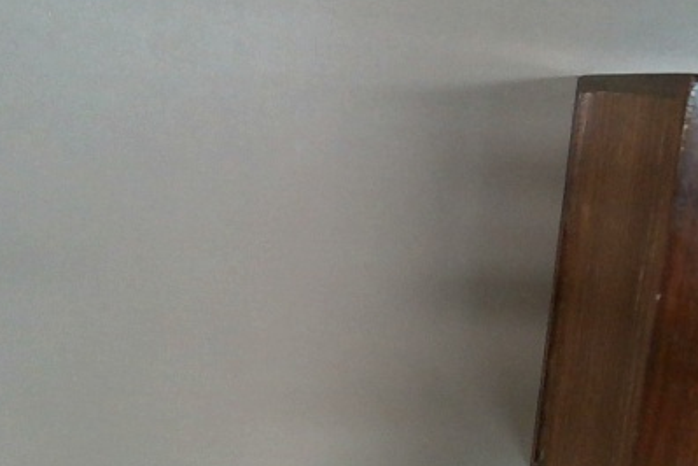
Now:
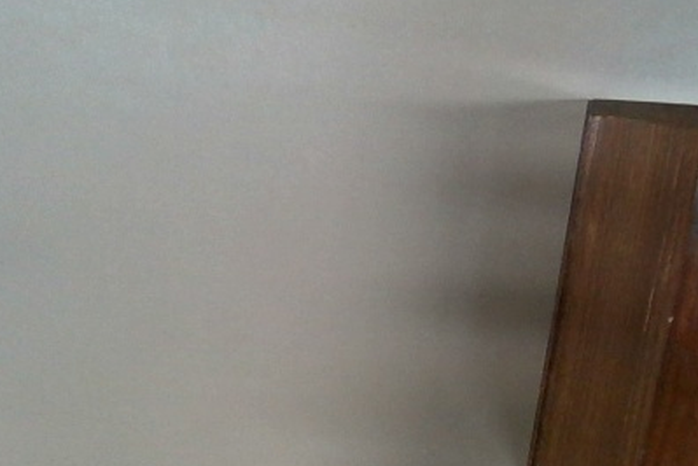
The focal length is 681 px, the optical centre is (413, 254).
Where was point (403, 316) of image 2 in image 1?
[398, 304]
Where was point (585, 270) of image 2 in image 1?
[579, 251]
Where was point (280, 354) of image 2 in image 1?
[277, 348]
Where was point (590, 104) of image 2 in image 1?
[580, 80]
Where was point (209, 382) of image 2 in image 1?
[207, 378]
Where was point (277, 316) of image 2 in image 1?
[271, 309]
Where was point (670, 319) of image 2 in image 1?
[658, 297]
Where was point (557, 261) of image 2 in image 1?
[553, 244]
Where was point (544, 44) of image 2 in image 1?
[530, 21]
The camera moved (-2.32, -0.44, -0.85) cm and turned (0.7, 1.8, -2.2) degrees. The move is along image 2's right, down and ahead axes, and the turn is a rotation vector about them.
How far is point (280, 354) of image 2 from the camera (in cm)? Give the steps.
Same point in image 1: (277, 348)
Lens distortion: small
Without the rotation = (277, 348) rotated by (-0.7, -1.8, 2.2) degrees = (251, 351)
Disparity in x = 251 − 280 = -29 px
Pixels from centre = 251 − 413 = -162 px
Depth = (focal length × move right − pixels from centre × move ahead) / disparity = (681 × (-2.32) − (-162) × (-0.85)) / (-29) = (-1579.92 − 137.7) / (-29) = -1717.62 / (-29) = 59.2 cm
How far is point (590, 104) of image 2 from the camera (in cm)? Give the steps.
Same point in image 1: (580, 80)
Lens distortion: small
Without the rotation = (580, 80) rotated by (-0.7, -1.8, 2.2) degrees = (563, 96)
Disparity in x = 563 − 590 = -27 px
Pixels from centre = 563 − 413 = 150 px
Depth = (focal length × move right − pixels from centre × move ahead) / disparity = (681 × (-2.32) − 150 × (-0.85)) / (-27) = (-1579.92 − (-127.5)) / (-27) = -1452.42 / (-27) = 53.8 cm
